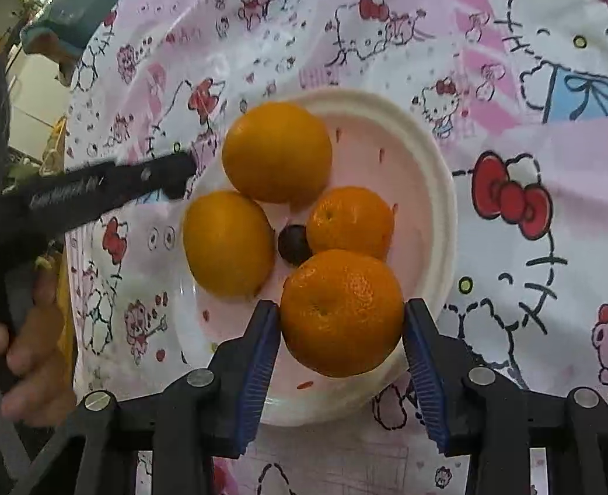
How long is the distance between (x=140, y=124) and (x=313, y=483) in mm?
370

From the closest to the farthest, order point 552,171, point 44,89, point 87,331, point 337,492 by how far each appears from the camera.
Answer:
point 552,171 → point 337,492 → point 87,331 → point 44,89

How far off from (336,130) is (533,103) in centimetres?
11.6

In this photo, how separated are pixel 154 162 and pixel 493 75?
0.20m

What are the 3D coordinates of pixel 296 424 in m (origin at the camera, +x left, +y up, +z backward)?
(0.005, -0.086, -0.160)

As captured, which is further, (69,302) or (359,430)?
(69,302)

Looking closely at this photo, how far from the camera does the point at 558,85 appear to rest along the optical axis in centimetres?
13.5

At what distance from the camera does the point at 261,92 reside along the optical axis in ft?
0.82

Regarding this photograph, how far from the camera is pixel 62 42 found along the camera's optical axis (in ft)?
1.17

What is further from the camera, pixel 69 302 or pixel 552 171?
pixel 69 302

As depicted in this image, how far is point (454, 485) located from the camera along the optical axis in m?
0.13

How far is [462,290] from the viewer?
14.8cm

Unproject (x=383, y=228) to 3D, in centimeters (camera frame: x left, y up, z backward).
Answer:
(-3.8, 0.9, -17.0)

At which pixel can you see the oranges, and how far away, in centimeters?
[277, 152], 18.7 centimeters

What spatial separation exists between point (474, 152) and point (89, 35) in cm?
50.9

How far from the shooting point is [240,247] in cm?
19.7

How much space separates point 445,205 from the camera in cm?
14.7

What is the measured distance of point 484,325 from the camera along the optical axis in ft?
0.45
